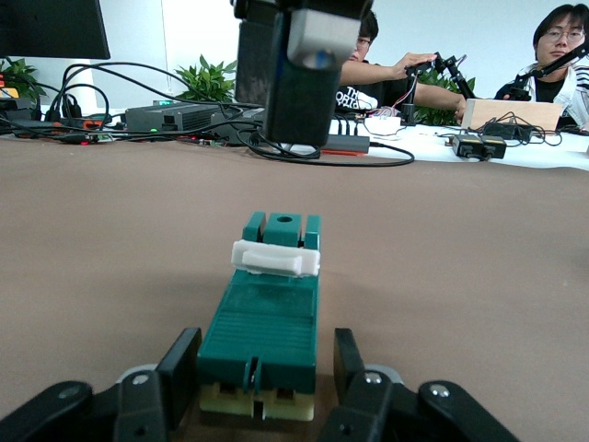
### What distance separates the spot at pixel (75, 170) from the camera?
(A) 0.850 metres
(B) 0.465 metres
B

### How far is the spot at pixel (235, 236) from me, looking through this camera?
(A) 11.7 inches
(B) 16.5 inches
A

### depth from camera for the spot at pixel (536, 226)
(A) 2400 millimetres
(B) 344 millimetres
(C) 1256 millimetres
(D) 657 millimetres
B

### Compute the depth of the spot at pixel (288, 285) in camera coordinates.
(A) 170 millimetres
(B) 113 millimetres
A

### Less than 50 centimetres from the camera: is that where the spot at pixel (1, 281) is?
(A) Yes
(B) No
A

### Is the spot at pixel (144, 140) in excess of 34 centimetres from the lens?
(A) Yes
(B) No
A

